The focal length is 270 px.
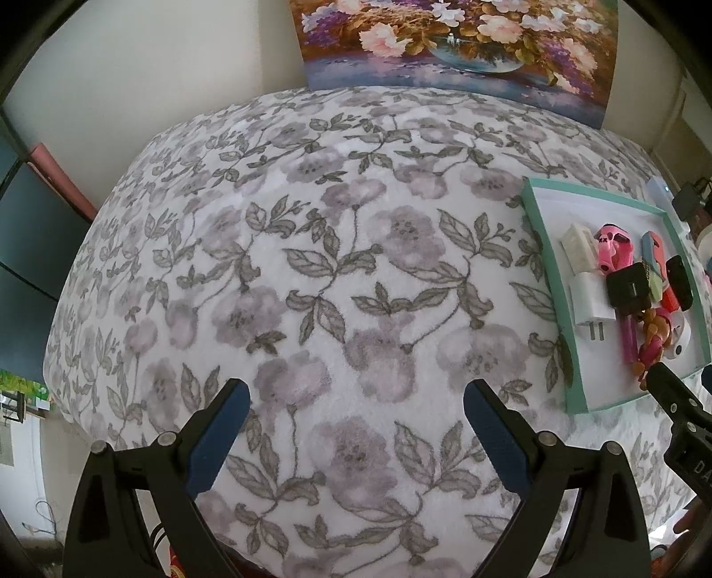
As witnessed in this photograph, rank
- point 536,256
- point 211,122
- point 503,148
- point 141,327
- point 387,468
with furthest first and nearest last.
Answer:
point 211,122, point 503,148, point 141,327, point 536,256, point 387,468

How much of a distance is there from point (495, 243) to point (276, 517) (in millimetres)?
308

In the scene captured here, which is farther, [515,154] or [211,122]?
[211,122]

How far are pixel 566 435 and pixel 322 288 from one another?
9.79 inches

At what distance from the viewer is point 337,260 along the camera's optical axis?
244mm

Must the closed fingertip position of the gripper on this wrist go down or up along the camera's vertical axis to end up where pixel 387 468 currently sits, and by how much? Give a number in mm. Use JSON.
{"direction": "down", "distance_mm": 84}

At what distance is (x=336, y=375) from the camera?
206mm

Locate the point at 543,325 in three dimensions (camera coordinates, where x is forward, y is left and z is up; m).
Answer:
(0.194, -0.162, -0.017)

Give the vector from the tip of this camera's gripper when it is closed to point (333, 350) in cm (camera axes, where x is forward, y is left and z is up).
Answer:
(8.3, 1.6, -0.1)

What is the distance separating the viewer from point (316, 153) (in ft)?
0.992

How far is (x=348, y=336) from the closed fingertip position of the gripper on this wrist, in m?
0.086

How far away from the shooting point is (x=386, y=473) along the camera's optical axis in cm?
17.2

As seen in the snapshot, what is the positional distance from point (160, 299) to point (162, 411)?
0.423 ft

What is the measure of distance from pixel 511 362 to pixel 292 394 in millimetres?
176

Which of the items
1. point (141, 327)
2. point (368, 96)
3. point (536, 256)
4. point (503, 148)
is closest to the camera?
point (536, 256)

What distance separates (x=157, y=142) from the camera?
0.469 meters

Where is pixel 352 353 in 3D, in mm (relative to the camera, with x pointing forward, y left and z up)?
(210, 2, -37)

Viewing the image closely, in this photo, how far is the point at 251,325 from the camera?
232mm

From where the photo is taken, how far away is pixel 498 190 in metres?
0.250

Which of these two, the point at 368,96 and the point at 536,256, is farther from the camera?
the point at 368,96

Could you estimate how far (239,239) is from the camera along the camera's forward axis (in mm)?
272

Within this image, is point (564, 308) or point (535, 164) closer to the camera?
point (564, 308)

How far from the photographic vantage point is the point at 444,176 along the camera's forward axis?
0.265 metres

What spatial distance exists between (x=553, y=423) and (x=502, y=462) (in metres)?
0.148

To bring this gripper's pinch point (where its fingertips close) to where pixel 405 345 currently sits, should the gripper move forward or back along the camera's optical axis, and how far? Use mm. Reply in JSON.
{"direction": "forward", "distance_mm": 76}

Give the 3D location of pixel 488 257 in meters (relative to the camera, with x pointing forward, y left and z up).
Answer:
(0.224, -0.121, 0.043)

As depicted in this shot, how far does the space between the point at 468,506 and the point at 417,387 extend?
106 millimetres
